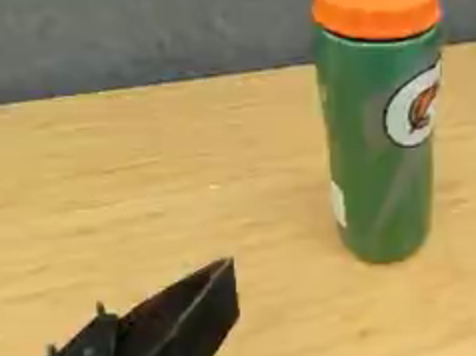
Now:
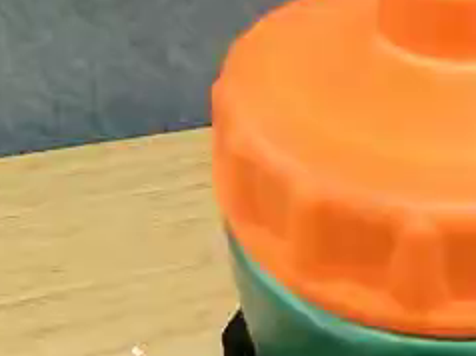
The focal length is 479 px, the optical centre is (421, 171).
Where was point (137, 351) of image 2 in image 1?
[212, 186]
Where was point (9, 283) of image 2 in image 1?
[119, 158]
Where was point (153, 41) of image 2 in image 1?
[205, 11]
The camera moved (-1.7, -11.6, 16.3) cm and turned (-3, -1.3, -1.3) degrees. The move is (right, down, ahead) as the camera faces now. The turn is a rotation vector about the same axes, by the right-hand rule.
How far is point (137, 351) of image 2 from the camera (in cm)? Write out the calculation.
Same point in image 1: (212, 186)
Lens distortion: small
Without the rotation = (212, 186) rotated by (3, 1.3, 1.3) degrees = (225, 156)
Disparity in y = 156 - 351 = -195 px
Pixels from centre = 156 - 171 = -15 px
Depth = (focal length * move down - pixels from centre * move ahead) / disparity = (479 * (-11.6) - (-15) * 16.3) / (-195) = (-5556.4 - (-244.5)) / (-195) = -5311.9 / (-195) = 27.2 cm
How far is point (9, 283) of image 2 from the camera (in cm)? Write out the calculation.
Same point in image 1: (119, 158)
Lens distortion: too large to triangulate
Depth ≈ 30.4 cm
